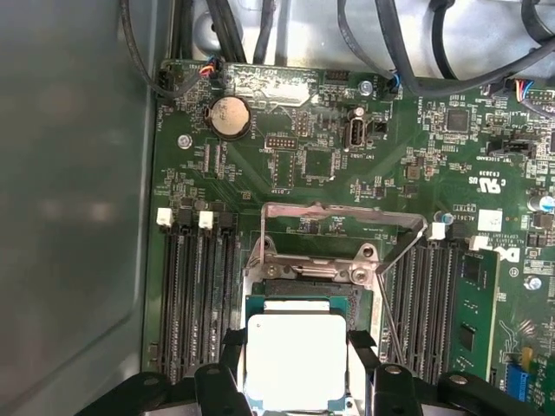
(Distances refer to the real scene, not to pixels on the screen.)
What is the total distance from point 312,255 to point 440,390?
0.313 feet

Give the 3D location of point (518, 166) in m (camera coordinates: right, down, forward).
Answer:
(0.133, -0.025, 0.188)

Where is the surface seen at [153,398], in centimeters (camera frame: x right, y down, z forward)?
(-3.4, 5.1, 9.3)

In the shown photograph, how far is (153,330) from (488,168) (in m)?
0.205

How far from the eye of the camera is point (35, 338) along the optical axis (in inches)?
4.07

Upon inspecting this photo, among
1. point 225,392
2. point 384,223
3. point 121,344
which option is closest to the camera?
point 225,392

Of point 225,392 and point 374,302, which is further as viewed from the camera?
point 374,302

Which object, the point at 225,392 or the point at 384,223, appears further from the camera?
the point at 384,223

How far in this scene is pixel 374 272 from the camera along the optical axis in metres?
0.186

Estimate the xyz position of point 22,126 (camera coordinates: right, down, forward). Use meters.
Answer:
(-0.068, -0.023, 0.091)

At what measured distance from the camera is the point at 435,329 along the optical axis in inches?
7.33

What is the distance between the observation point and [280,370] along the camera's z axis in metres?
0.142

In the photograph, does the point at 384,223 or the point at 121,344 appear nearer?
the point at 121,344

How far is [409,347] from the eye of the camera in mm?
187

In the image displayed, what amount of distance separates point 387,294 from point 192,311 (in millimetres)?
106

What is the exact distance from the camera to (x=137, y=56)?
0.489 ft

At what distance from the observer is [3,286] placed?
0.292 ft

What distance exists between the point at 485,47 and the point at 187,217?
0.646ft

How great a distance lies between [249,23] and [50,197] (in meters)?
0.153

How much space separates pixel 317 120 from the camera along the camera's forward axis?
0.186 m

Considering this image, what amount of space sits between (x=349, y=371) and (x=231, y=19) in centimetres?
19.1

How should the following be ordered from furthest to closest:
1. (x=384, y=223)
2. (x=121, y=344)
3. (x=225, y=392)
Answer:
(x=384, y=223) → (x=121, y=344) → (x=225, y=392)

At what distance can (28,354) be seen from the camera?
0.101 m
